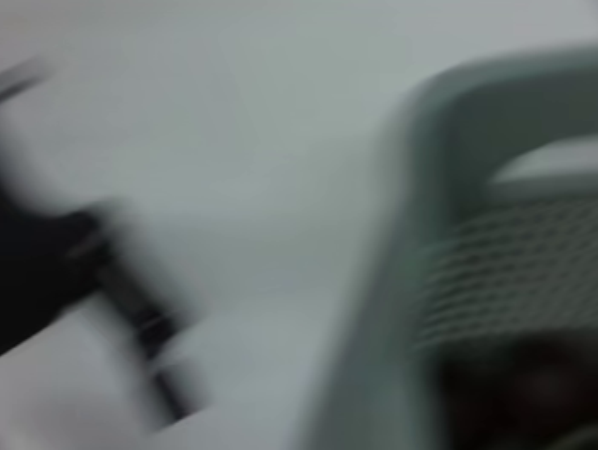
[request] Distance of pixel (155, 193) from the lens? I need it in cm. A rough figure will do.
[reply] 54 centimetres
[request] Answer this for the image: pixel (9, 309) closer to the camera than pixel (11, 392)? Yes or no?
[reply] Yes
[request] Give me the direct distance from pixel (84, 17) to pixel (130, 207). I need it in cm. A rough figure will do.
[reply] 14 centimetres
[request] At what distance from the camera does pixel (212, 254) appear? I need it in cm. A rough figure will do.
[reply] 52 centimetres
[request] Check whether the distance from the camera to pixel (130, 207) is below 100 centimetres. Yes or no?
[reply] Yes
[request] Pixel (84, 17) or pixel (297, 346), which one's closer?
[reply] Pixel (297, 346)
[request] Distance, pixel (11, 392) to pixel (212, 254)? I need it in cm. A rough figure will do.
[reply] 12 centimetres
